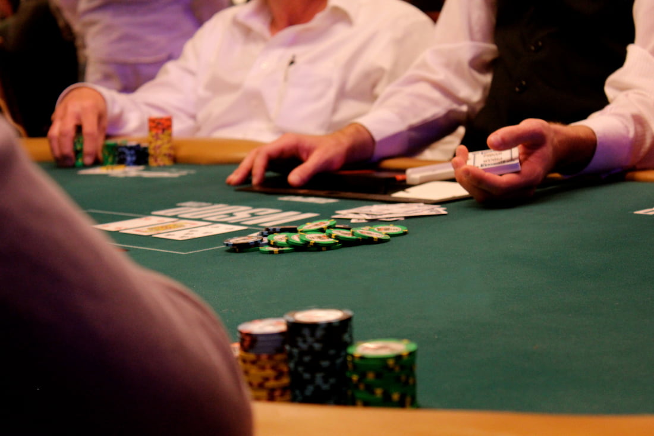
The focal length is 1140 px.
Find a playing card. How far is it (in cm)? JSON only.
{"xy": [200, 232], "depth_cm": 112.2}
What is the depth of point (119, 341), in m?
0.610
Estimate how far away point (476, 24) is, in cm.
163.5
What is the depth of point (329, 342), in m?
0.734
